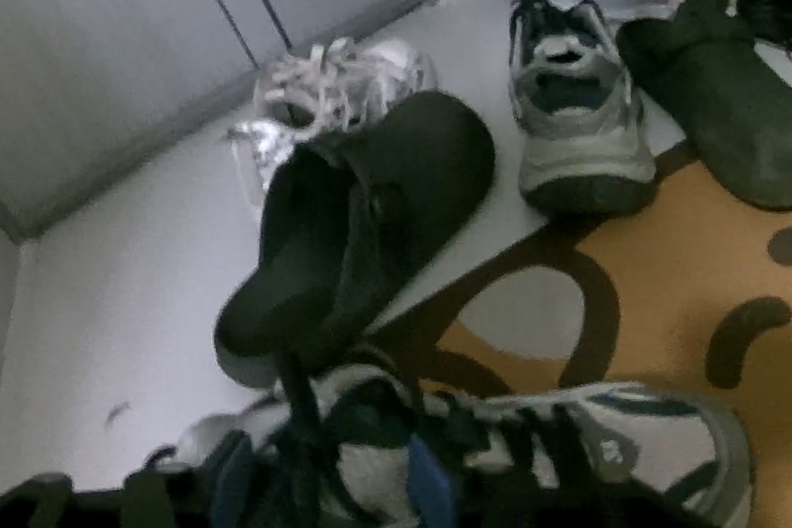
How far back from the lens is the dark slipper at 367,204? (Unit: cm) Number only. 33.2
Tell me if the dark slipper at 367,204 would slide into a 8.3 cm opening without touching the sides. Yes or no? no
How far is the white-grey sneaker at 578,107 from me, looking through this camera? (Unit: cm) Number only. 28.8
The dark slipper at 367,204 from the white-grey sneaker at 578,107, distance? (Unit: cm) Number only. 14.3
